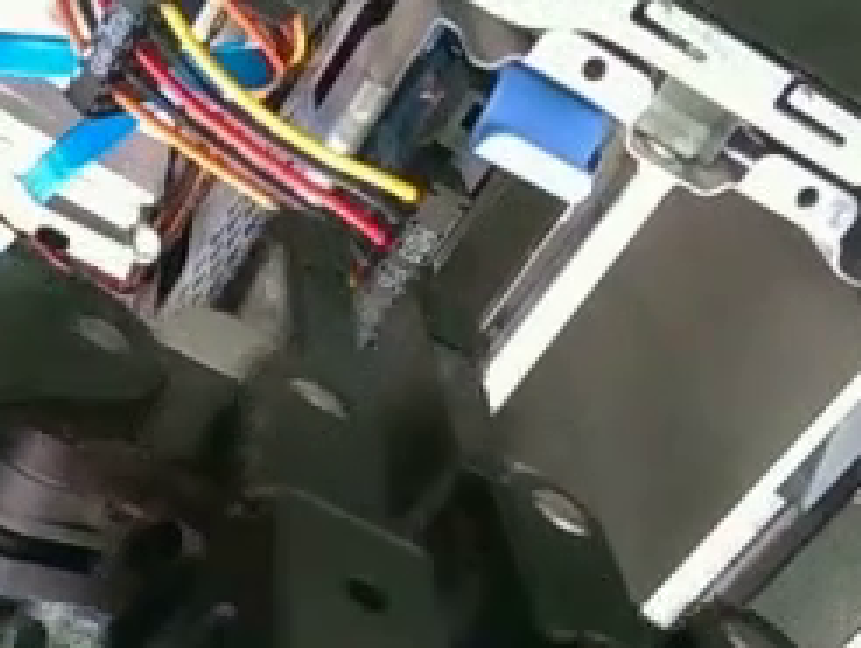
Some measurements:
required jaw opening for the disk (inches):
0.7
